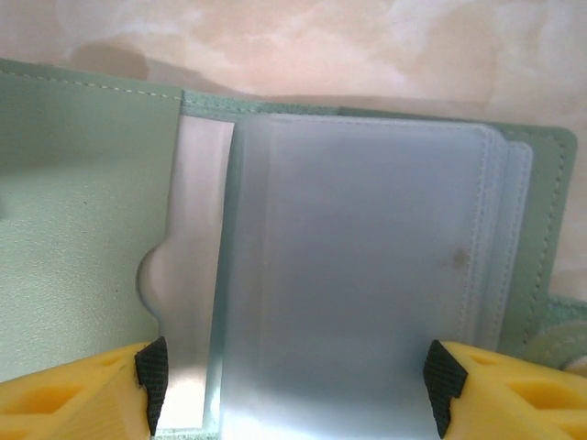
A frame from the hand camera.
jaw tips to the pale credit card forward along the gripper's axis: 2.8 cm.
